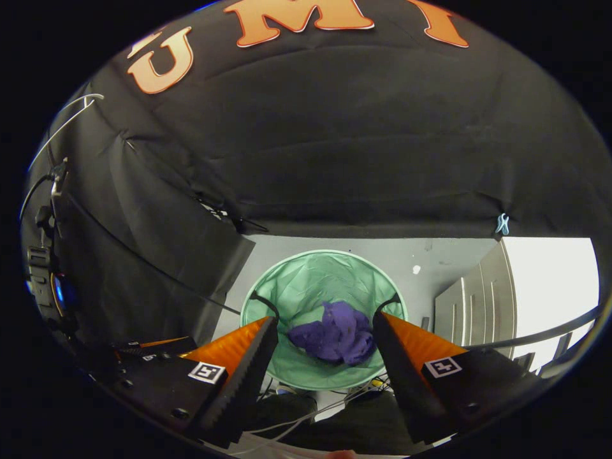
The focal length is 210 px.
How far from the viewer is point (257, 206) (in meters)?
0.922

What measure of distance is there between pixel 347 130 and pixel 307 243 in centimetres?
61.3

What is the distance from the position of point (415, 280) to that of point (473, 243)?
1.245 ft

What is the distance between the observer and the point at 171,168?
746mm

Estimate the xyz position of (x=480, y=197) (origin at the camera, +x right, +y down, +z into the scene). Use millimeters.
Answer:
(748, -163, 640)

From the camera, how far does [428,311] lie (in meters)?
0.592

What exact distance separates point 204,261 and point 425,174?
1079mm

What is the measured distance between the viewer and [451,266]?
67.7 centimetres

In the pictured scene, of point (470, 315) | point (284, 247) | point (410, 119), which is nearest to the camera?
point (470, 315)

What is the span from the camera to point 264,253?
101.8cm

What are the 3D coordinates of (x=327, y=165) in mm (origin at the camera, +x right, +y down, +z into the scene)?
(72, -254, 680)

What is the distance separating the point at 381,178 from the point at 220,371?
2.465ft

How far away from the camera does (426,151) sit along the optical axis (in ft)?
1.800

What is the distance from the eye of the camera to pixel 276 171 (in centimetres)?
73.3

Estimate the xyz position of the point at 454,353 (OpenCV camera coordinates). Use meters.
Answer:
(0.078, 0.075, 0.067)

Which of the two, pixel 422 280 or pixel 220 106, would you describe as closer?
pixel 220 106

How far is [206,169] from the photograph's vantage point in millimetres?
755

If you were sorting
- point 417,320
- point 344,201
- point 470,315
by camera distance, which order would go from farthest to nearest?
point 344,201
point 417,320
point 470,315

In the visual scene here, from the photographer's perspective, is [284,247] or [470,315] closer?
[470,315]

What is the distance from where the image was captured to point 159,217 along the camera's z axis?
0.761 metres

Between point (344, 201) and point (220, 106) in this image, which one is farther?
point (344, 201)

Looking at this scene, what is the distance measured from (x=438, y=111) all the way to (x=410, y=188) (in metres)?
0.360

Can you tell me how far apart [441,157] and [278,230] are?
0.825m
